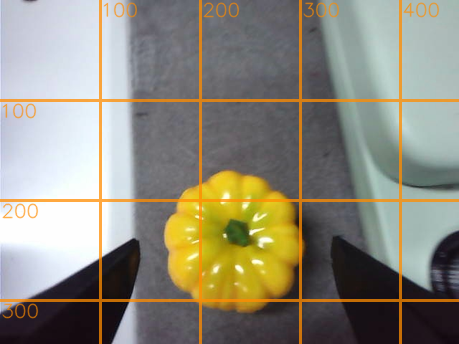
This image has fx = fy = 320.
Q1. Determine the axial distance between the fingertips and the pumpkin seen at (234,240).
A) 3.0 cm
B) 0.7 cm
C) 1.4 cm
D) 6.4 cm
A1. A

